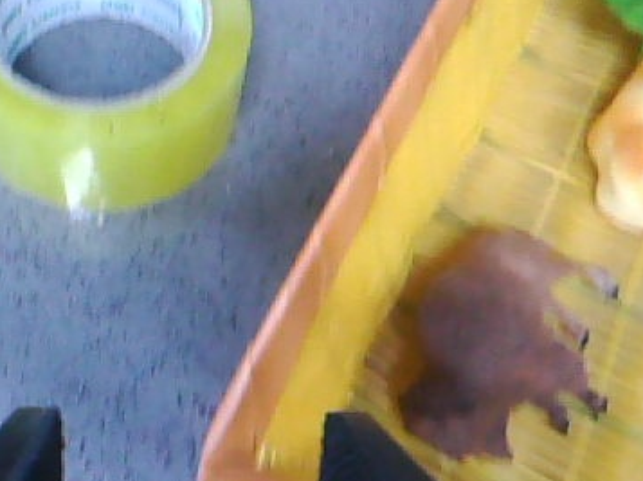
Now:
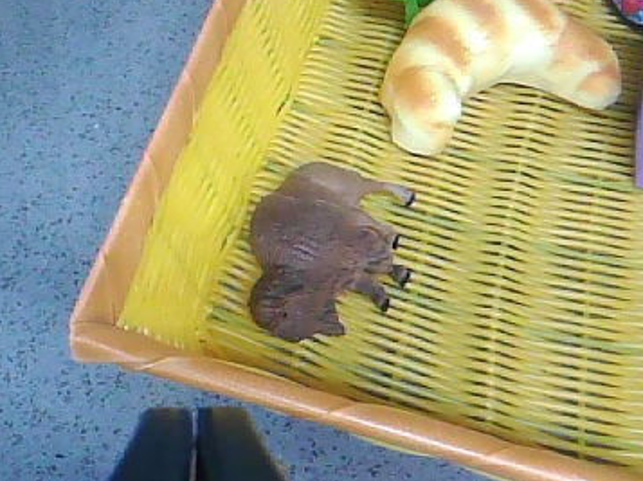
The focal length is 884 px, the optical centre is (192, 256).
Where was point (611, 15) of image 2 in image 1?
out of view
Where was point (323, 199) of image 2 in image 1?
[513, 292]
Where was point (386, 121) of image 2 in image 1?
[591, 171]
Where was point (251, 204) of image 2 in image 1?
[415, 266]
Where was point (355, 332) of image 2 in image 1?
[524, 454]
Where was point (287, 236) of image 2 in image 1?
[464, 336]
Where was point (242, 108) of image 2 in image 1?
[428, 153]
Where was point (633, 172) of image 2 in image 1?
out of view
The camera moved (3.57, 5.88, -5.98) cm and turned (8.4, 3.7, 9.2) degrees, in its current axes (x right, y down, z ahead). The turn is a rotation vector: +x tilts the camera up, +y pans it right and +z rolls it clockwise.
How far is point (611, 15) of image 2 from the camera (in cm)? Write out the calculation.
Match in image 1: out of view, so can't triangulate
Estimated depth ≈ 45.6 cm
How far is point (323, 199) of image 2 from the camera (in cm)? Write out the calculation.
Match in image 1: (513, 292)
Lens distortion: small
Without the rotation = (513, 292) rotated by (-8.4, -3.7, -9.2) degrees = (465, 374)
Shift in y = 374 - 199 = 175 px
Pixels from centre = 374 - 256 = 118 px
Depth = (focal length · move down - pixels from centre · move ahead) / shift = (884 · 5.88 - 118 · (-5.98)) / 175 = (5197.92 - (-705.64)) / 175 = 5903.56 / 175 = 33.7 cm
